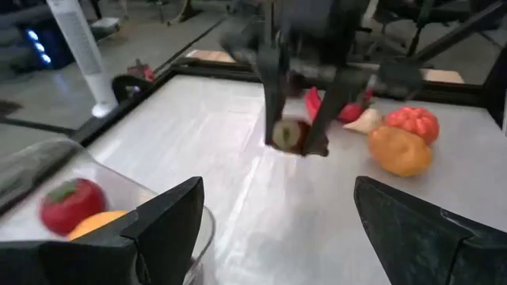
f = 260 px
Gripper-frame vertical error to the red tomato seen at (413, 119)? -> down 4.7 cm
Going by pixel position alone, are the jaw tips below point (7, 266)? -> no
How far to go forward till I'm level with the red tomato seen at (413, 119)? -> 30.9 cm
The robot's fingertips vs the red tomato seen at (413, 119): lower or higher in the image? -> lower
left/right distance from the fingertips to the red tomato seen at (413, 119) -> right 24.5 cm
